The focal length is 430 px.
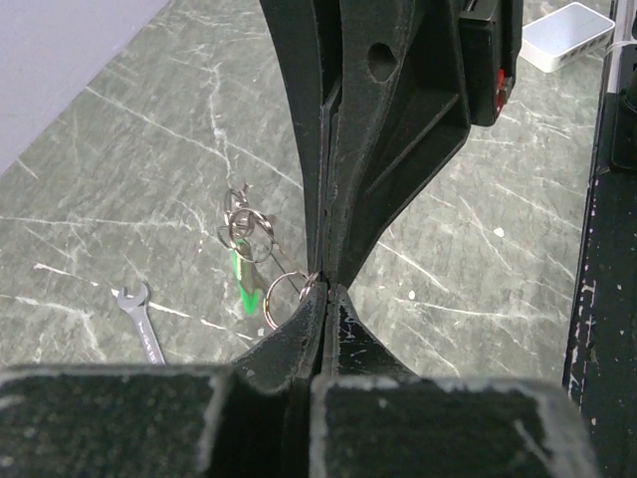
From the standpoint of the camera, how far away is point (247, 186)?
49.8 cm

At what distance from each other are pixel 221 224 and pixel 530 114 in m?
0.37

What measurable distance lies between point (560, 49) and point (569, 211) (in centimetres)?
22.7

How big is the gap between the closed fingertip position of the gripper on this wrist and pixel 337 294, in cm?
1.9

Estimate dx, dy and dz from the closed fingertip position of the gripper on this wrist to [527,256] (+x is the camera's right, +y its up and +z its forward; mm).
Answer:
(188, 2, 234)

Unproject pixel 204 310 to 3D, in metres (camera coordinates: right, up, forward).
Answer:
(-0.110, -0.069, 0.424)

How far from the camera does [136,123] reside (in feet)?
1.98

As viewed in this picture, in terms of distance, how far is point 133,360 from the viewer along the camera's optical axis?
1.345 feet

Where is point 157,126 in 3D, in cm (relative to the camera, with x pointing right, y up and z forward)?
(-21.4, 15.0, 59.1)

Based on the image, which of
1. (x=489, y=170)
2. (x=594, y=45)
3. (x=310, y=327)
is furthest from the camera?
(x=594, y=45)

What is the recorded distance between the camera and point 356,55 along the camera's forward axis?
0.369ft

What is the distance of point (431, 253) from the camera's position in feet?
1.33

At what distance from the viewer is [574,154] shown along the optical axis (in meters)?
0.43

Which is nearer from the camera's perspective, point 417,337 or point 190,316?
point 417,337

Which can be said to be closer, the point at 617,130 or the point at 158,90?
the point at 617,130

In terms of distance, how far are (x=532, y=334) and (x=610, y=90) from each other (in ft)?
1.03

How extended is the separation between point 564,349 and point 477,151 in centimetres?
22.4

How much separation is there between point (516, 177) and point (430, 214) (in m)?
0.10

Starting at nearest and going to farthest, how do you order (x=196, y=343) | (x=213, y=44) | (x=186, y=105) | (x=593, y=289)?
(x=593, y=289), (x=196, y=343), (x=186, y=105), (x=213, y=44)

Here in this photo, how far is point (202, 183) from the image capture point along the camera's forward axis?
1.696 ft

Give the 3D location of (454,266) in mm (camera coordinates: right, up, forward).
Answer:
(127, -26, 393)

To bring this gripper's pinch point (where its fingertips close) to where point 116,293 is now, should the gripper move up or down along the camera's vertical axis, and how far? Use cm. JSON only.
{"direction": "down", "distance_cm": 3.8}

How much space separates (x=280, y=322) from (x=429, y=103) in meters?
0.29

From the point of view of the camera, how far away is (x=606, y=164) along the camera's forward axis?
0.41 meters

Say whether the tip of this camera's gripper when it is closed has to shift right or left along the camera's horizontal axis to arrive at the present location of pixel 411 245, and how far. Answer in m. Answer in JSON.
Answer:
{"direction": "right", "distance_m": 0.087}

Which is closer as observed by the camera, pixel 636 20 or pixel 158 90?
pixel 636 20

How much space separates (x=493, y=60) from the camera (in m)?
0.13
